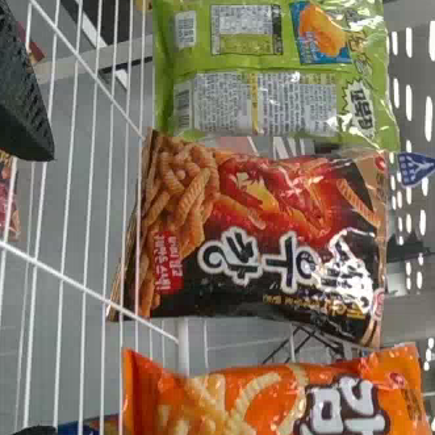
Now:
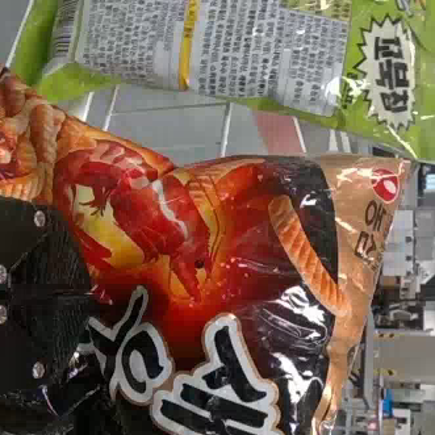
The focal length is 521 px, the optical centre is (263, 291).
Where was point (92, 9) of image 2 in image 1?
[199, 99]
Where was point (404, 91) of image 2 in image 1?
[369, 116]
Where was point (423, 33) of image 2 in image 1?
[372, 80]
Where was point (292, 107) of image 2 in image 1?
[314, 134]
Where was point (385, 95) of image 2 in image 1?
[360, 120]
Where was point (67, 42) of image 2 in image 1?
[188, 118]
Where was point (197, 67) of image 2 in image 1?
[262, 122]
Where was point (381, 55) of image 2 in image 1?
[355, 100]
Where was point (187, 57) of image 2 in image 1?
[255, 117]
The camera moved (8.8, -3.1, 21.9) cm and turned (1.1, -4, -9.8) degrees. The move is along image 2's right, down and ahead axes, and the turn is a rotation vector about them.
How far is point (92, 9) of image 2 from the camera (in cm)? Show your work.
In image 1: (199, 99)
Lens distortion: small
With the camera's turn undone = (199, 99) rotated by (-1.1, 4, 9.8) degrees = (268, 106)
Disparity in x = 268 − 92 = 176 px
Pixels from centre = 268 − 263 = 5 px
Depth = (focal length × move right − pixels from centre × move ahead) ÷ disparity = (521 × 8.8 − 5 × 21.9) ÷ 176 = (4584.8 − 109.5) ÷ 176 = 4475.3 ÷ 176 = 25.4 cm
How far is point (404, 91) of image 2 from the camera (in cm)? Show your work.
In image 1: (369, 116)
Lens distortion: small
With the camera's turn undone = (369, 116) rotated by (-1.1, 4, 9.8) degrees = (435, 148)
Disparity in y = 148 − 91 = 57 px
Pixels from centre = 148 − 291 = -143 px
Depth = (focal length × move down − pixels from centre × move ahead) ÷ disparity = (521 × (-3.1) − (-143) × 21.9) ÷ 57 = (-1615.1 − (-3131.7)) ÷ 57 = 1516.6 ÷ 57 = 26.6 cm
